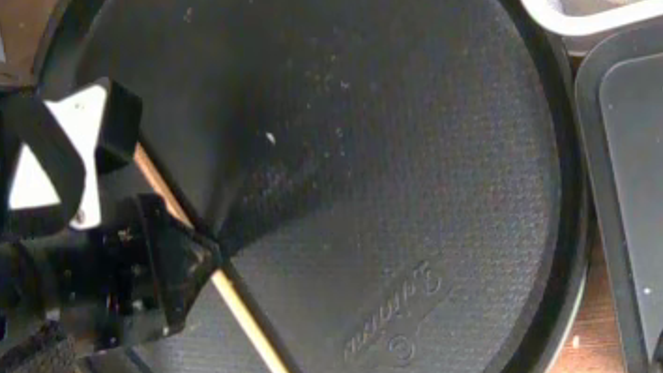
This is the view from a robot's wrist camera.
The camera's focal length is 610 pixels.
[INFO] closer: point (x=167, y=120) or point (x=566, y=257): Point (x=566, y=257)
[INFO] closer: point (x=426, y=223) or point (x=585, y=186): Point (x=585, y=186)
[INFO] closer: point (x=98, y=25) or point (x=390, y=79): Point (x=390, y=79)
[INFO] point (x=323, y=87) depth (from camera): 0.338 meters
[INFO] estimated 3D distance, point (x=390, y=79) to point (x=323, y=87): 0.040 meters
[INFO] point (x=585, y=186) to point (x=98, y=25) straight line: 0.315 meters
[INFO] point-to-point distance point (x=426, y=223)–point (x=167, y=120): 0.176 meters
